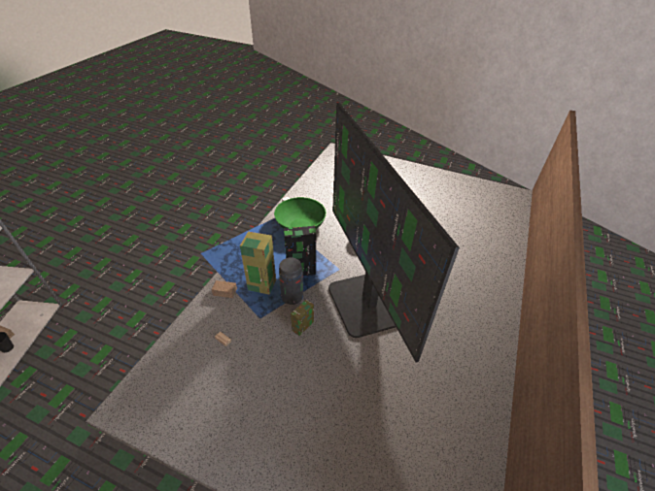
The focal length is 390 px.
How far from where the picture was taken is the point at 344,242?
1413mm

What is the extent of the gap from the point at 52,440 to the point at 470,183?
2160mm

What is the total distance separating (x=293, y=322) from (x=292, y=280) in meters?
0.12

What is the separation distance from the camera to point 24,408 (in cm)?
182.2

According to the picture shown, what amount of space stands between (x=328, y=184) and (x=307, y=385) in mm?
918

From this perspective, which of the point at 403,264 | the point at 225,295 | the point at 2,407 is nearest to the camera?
the point at 403,264

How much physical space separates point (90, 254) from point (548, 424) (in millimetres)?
2710

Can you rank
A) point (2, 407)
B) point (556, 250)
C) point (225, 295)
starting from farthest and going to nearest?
point (2, 407) → point (225, 295) → point (556, 250)

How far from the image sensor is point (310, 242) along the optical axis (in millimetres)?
1189

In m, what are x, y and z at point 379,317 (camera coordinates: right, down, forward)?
(0.155, 0.216, 1.156)

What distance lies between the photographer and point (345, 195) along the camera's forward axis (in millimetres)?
1147

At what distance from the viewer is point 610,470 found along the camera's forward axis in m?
1.66

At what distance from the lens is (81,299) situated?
90.52 inches

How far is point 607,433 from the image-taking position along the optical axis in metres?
1.78

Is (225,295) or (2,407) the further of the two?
(2,407)

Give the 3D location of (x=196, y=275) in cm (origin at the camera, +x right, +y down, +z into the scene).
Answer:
(-81.9, 18.7, 245.9)

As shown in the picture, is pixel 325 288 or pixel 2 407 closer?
pixel 325 288

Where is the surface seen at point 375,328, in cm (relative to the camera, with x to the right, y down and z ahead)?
(14.0, 24.2, 112.8)

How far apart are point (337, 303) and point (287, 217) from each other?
0.44 m

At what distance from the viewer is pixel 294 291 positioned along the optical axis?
3.778 ft

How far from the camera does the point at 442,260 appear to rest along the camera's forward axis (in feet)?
2.29

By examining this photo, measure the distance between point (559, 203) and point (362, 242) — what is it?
610mm
